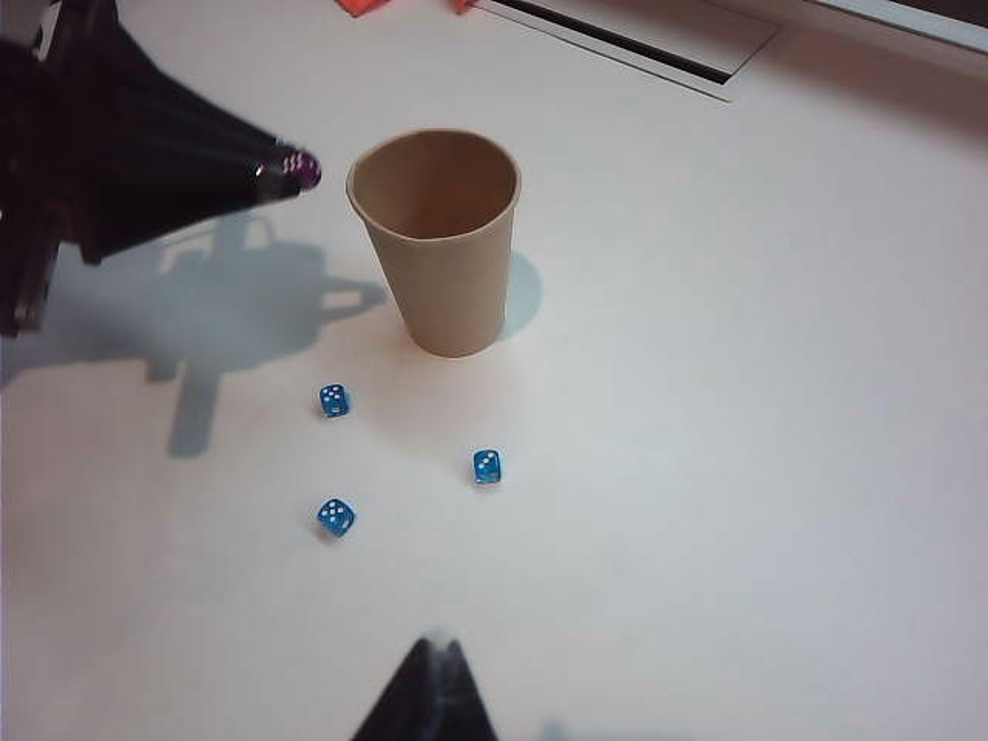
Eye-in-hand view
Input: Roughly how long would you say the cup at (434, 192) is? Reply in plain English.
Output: I'd say 10.4cm.
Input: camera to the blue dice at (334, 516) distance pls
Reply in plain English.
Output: Approximately 30.4cm.
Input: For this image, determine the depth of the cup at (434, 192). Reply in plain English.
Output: 34.9cm from the camera.
